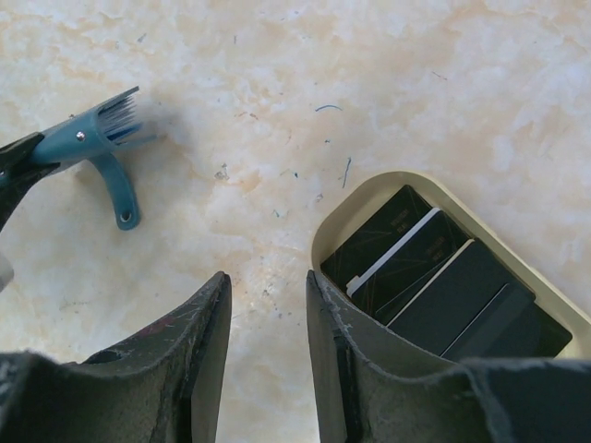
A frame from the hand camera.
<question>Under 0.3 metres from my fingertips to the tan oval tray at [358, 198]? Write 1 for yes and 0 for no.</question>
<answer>1</answer>
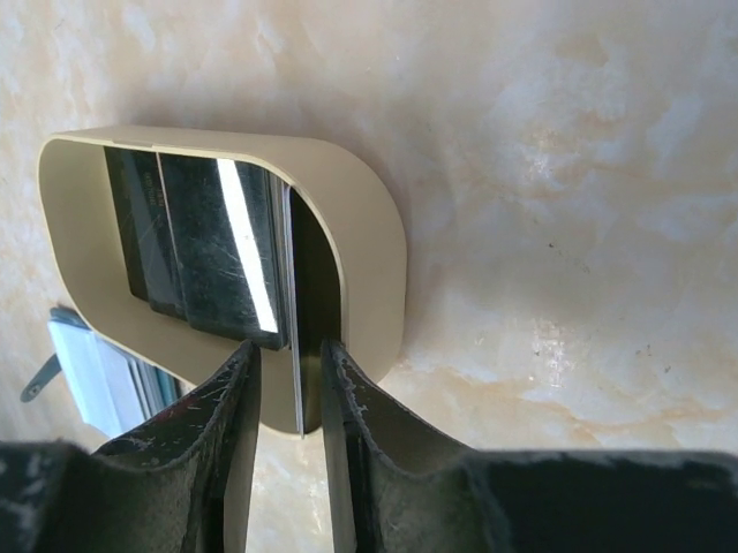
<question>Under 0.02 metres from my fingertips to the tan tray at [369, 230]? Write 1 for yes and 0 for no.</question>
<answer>0</answer>
